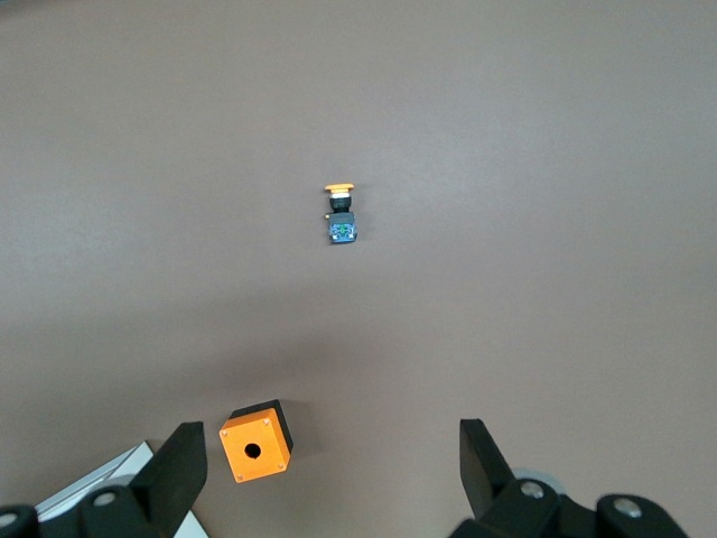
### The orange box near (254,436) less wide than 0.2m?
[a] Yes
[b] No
a

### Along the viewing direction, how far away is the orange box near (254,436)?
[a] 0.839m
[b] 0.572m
b

